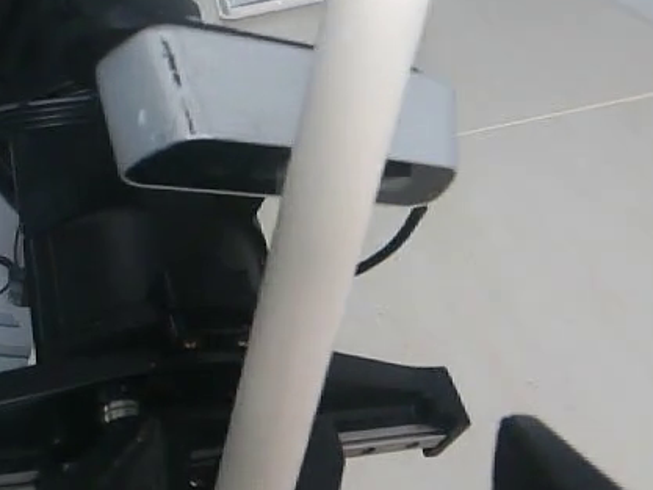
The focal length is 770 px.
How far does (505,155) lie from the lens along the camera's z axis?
0.734m

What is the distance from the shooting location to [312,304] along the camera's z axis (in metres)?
0.089

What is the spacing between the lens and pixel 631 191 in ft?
2.139

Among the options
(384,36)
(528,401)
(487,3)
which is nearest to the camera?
(384,36)

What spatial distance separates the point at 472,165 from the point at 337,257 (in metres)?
0.658

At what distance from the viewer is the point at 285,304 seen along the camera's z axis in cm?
9.0

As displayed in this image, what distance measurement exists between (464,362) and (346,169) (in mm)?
447

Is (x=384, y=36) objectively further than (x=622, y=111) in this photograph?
No

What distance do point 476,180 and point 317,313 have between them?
63.3cm

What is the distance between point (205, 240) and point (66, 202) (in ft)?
0.119

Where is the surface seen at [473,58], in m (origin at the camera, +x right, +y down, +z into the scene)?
(0.176, -0.223, 0.933)

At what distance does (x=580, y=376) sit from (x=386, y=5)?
0.453 metres

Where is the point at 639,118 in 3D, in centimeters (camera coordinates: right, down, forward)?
(30.3, -12.2, 75.5)

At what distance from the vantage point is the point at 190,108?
0.148m

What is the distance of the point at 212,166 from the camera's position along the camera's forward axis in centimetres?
15.6

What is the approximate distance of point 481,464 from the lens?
441mm

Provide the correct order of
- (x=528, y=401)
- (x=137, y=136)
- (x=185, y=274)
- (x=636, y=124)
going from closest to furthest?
(x=137, y=136)
(x=185, y=274)
(x=528, y=401)
(x=636, y=124)

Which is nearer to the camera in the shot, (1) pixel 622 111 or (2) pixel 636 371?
(2) pixel 636 371

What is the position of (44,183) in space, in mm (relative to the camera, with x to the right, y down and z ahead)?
(-72, -16, 197)

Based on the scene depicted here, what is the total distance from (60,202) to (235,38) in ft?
0.214

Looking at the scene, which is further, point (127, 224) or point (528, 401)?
point (528, 401)

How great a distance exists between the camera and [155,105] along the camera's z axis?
0.486 feet

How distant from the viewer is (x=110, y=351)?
0.167 metres
